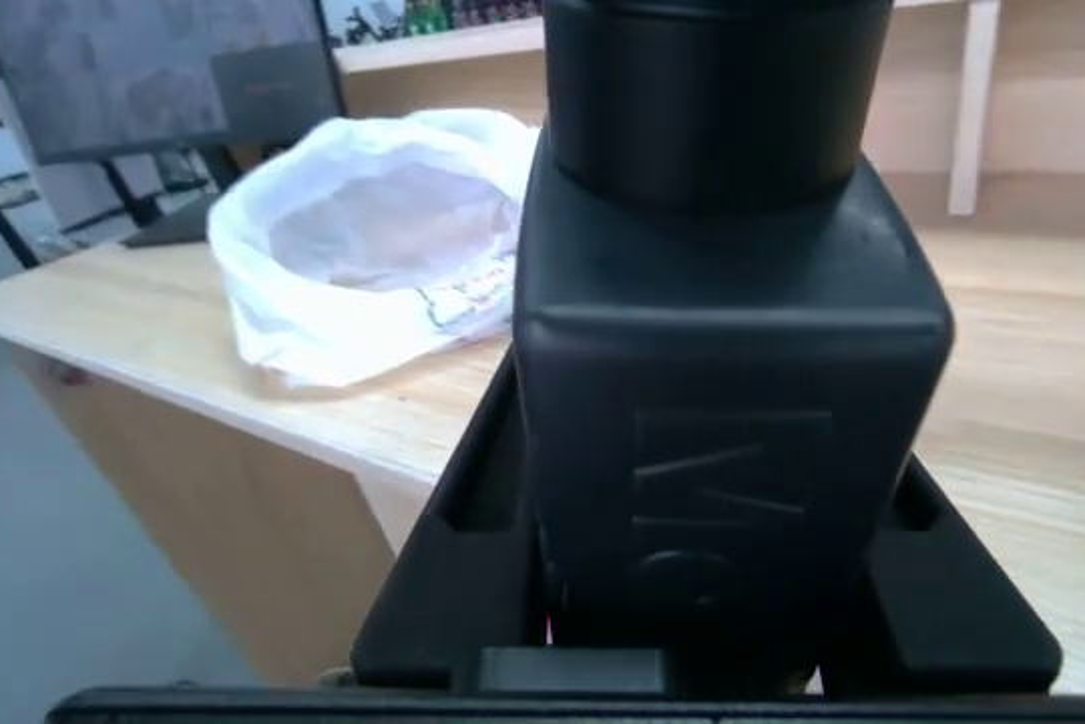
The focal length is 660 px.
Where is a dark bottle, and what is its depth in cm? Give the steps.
Location: (736, 322)
Edges: (515, 321), (951, 321)
Span in pixels = 951 - 515 = 436 px
True span ~ 3.7 cm
Depth = focal length * true span / span in pixels = 660 * 3.7 / 436 = 5.6 cm
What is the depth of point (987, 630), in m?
0.069
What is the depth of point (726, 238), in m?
0.061
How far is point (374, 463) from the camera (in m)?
0.402
